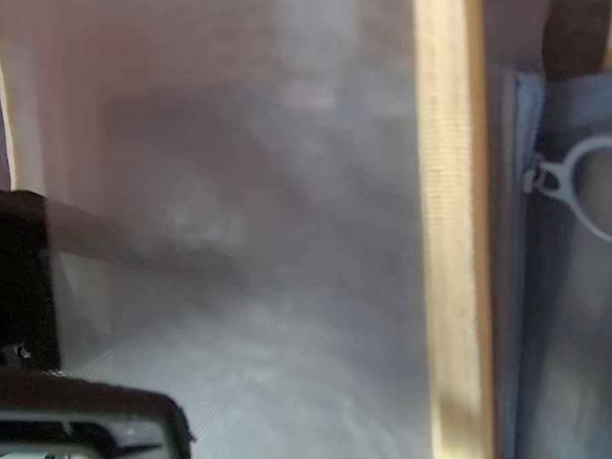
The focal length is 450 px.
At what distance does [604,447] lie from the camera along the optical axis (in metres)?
0.107

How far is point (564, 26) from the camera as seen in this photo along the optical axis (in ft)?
0.335

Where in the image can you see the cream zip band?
(455, 192)

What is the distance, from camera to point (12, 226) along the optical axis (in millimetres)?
152

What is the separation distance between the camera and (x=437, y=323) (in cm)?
10.4
